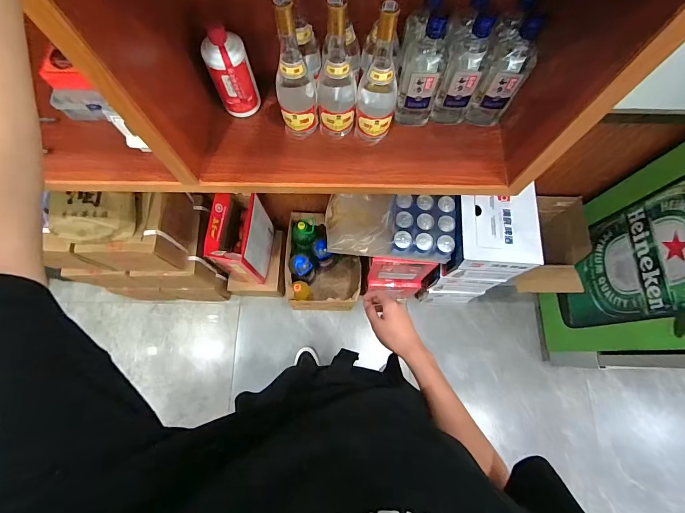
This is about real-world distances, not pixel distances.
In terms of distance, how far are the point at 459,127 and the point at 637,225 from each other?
763 millimetres

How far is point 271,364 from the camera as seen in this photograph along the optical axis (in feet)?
5.282

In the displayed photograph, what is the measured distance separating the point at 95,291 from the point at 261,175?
1439mm

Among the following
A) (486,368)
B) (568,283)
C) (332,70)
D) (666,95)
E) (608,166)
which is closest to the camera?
(332,70)

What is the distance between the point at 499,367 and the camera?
1.645 m

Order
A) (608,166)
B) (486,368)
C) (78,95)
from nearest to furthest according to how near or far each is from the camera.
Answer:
(78,95)
(608,166)
(486,368)

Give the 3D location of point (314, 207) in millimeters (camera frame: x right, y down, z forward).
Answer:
(-117, -207, 1455)

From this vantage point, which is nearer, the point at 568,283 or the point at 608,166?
the point at 608,166

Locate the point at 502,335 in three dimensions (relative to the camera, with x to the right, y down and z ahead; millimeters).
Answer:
(751, 370, 1651)

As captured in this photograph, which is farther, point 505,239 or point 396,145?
point 505,239

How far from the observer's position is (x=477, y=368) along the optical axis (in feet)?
5.452

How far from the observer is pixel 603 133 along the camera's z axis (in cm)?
114.3

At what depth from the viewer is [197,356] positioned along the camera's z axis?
5.317 ft

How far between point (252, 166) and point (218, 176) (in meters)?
0.072

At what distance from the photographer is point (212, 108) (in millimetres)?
722

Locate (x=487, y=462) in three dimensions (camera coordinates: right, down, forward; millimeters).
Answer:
(200, 283, 488)

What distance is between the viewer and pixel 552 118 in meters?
0.580

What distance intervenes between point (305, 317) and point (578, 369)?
1256 mm

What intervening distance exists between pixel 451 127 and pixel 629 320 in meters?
0.948

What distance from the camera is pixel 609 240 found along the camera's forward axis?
1186 mm

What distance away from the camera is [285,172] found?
2.506 feet

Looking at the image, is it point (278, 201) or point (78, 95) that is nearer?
point (78, 95)

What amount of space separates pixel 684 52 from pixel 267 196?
1.343 metres
